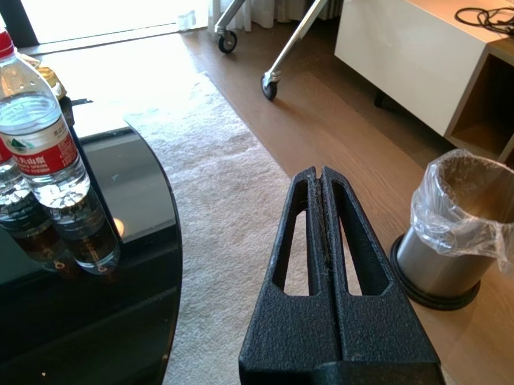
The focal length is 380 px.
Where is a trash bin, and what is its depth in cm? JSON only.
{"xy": [490, 230], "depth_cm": 67.2}
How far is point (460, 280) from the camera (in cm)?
85.4
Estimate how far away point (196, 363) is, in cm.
78.5
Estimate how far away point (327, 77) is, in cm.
162.2
